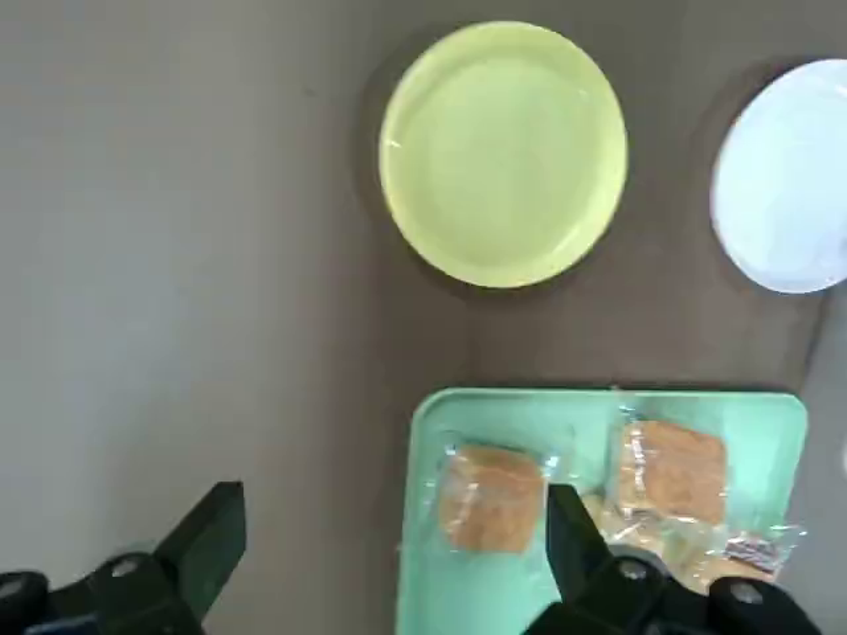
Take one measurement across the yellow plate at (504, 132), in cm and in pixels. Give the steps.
Real size: about 18.7 cm
Opposite edges: (380, 154), (625, 154)
Apparent size = 625 - 380 = 245 px
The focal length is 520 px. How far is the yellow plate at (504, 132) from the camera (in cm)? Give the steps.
Depth = focal length * real size / apparent size = 520 * 18.7 / 245 = 39.7 cm
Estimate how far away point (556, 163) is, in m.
0.394
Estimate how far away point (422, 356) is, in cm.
41.5
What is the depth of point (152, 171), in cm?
35.1
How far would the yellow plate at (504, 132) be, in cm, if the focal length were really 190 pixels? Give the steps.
Depth = focal length * real size / apparent size = 190 * 18.7 / 245 = 14.5 cm
